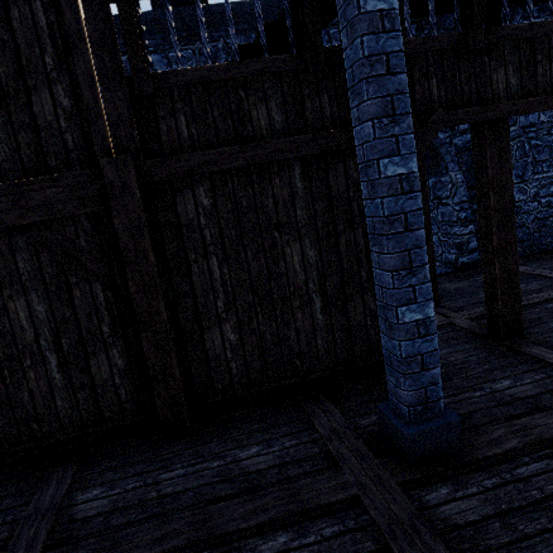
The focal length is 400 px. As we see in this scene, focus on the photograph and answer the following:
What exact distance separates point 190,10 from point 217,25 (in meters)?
0.71

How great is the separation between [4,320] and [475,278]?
9038 mm

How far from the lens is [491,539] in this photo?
2.89 meters

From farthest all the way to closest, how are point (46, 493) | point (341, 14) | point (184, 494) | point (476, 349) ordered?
point (476, 349) > point (46, 493) > point (184, 494) > point (341, 14)

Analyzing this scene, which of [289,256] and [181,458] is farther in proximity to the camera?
[289,256]

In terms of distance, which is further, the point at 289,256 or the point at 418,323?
the point at 289,256

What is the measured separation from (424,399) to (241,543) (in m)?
1.92

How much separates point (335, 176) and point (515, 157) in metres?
7.62

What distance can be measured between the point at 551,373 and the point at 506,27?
4165 mm

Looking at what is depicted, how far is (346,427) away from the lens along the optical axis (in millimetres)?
4376

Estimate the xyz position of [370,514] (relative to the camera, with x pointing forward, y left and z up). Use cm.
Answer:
(321, -71, -184)

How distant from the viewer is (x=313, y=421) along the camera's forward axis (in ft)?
15.0

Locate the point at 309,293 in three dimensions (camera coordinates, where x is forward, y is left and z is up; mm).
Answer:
(5001, -392, -206)

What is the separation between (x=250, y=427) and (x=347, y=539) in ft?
6.14

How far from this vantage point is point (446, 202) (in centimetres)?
1006

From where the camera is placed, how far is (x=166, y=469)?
4158 mm

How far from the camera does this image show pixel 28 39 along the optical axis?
12.8 ft

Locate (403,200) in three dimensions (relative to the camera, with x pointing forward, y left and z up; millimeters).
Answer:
(3328, -1011, 619)

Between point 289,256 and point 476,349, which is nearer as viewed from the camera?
point 289,256

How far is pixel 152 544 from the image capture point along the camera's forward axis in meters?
3.17

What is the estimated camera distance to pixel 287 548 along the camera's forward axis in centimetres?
303

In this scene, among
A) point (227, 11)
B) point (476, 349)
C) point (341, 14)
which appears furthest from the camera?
point (476, 349)

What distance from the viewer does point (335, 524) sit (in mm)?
3182
